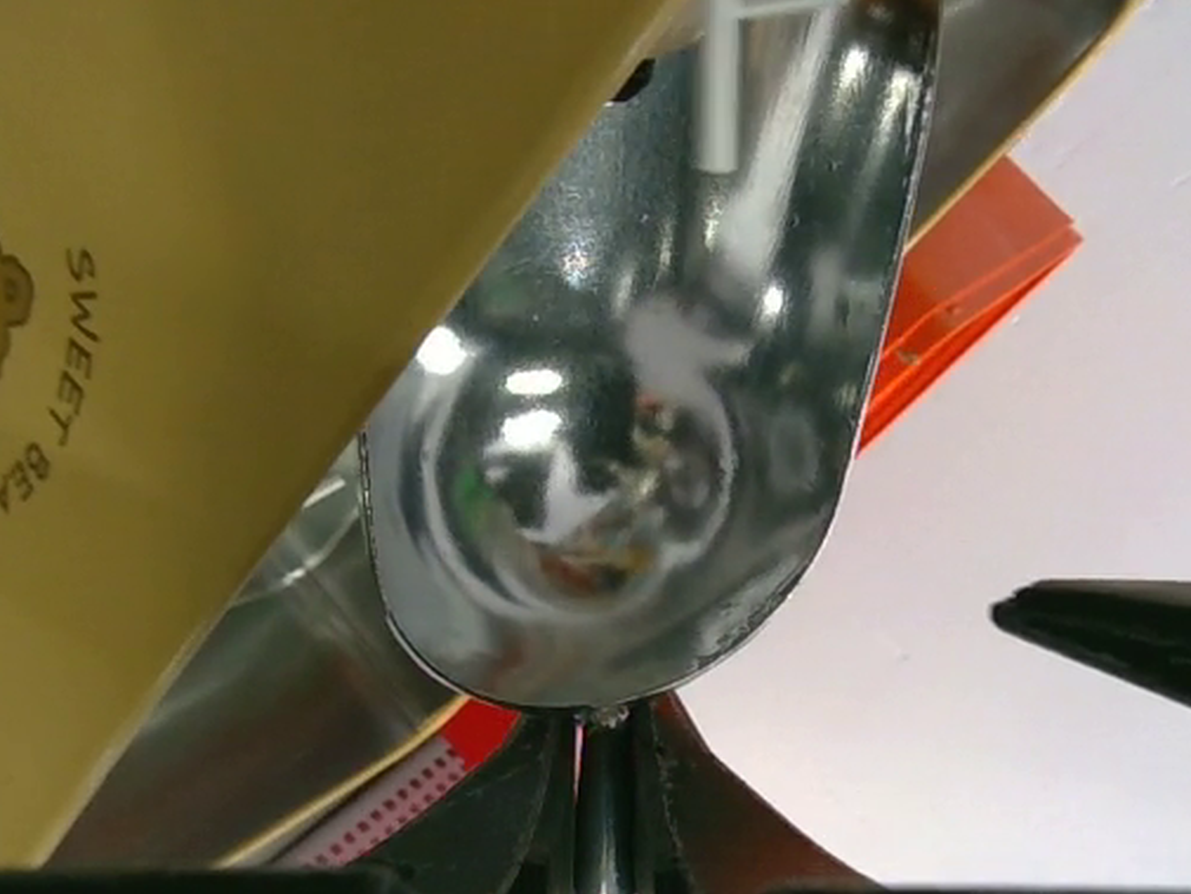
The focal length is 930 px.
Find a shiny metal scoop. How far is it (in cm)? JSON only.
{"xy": [604, 458], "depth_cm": 11.8}
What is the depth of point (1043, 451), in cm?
49.8
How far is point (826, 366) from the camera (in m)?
0.113
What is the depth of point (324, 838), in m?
0.580
